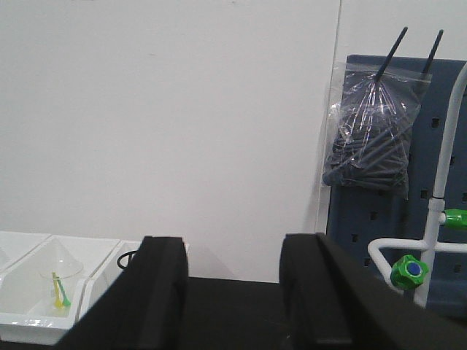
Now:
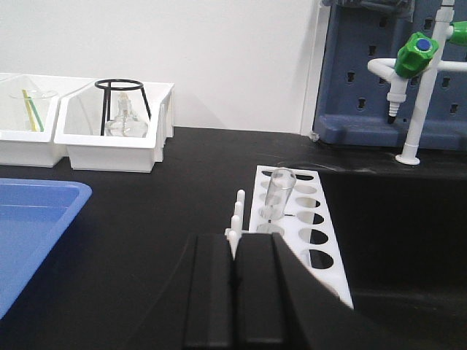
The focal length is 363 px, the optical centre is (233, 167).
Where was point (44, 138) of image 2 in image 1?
[68, 325]
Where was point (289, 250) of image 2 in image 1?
out of view
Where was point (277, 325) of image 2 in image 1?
on the gripper
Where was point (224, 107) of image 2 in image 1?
[235, 259]
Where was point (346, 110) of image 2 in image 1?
hidden
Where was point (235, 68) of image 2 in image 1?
[246, 225]
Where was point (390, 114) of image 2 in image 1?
hidden
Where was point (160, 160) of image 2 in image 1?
hidden
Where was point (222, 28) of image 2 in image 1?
[234, 191]
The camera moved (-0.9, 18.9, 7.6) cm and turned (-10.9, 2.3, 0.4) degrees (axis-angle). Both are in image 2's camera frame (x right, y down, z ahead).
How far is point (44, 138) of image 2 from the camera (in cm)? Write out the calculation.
Same point in image 1: (68, 325)
Lens distortion: small
Without the rotation = (68, 325) rotated by (10.9, -2.3, -0.4) degrees = (62, 251)
Parallax in y = 251 − 138 = 113 px
Pixels from centre = 251 − 167 = 84 px
Depth = (focal length × move down − pixels from centre × move ahead) / parallax = (363 × 18.9 − 84 × 7.6) / 113 = (6860.7 − 638.4) / 113 = 6222.3 / 113 = 55.1 cm
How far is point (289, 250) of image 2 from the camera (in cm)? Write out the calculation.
Same point in image 1: out of view, so can't triangulate
Depth ≈ 10.4 cm
